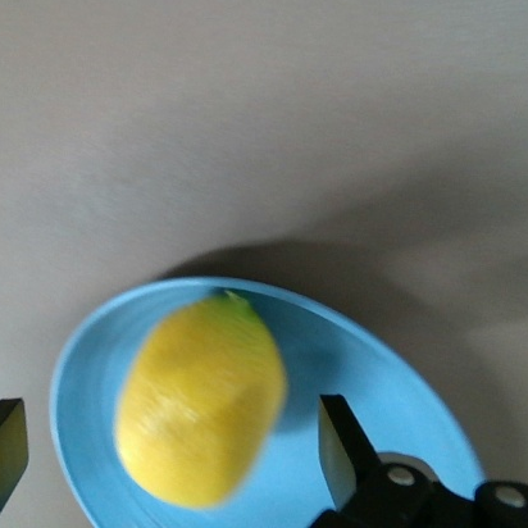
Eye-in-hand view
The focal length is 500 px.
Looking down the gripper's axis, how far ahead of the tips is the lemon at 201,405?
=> 0.8 cm
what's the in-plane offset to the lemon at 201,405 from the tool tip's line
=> Right 0.9 cm / down 0.5 cm
